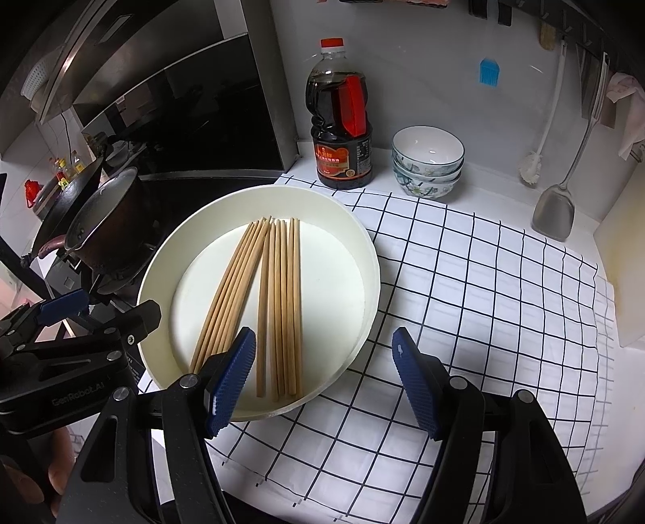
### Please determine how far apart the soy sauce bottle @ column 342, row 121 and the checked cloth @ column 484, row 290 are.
They're about 32.0 cm apart.

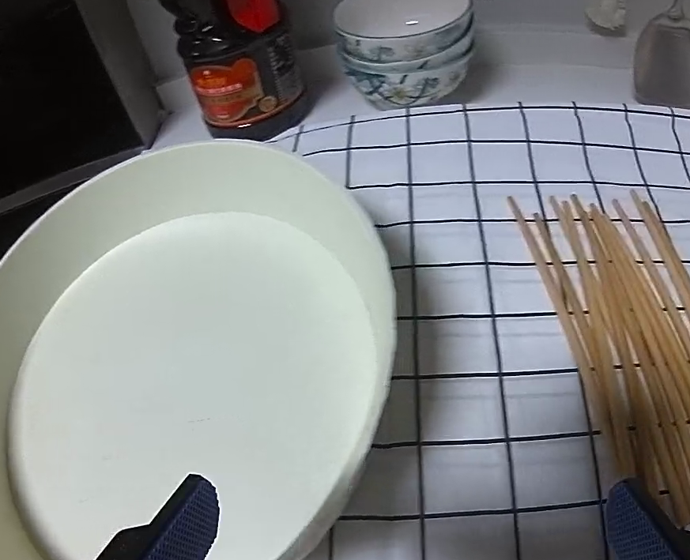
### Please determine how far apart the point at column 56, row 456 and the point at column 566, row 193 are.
They're about 39.4 cm apart.

